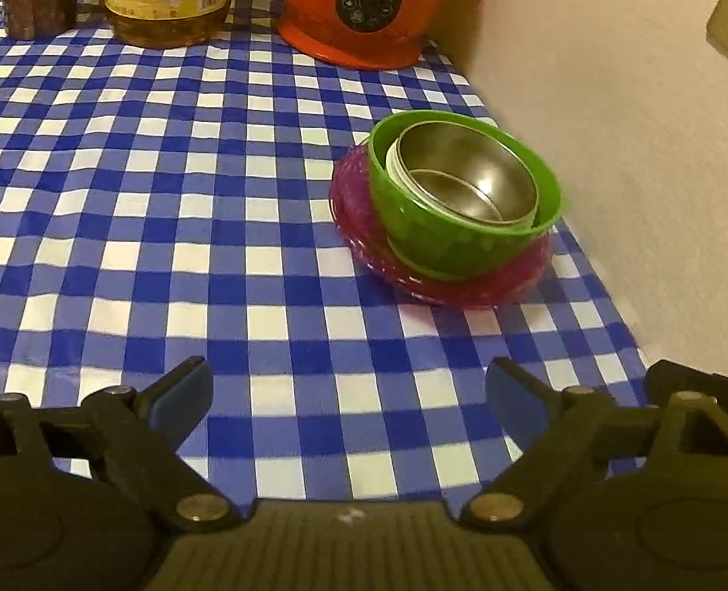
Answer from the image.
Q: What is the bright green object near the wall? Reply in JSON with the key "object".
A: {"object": "bowl"}
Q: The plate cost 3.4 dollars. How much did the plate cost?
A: 3.4 dollars
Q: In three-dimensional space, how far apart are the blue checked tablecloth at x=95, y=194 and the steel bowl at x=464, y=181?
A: 12.1 inches
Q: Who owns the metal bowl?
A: I can't tell from the photo who owns it.
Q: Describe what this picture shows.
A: A robot gripper is open over a table with a blue and white checked cloth, where a stack of bowls sits on a pink plate beside a pale wall.
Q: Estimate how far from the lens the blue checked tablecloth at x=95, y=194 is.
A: 14.6 inches
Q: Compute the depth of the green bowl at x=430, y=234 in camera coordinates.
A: 12.6 inches
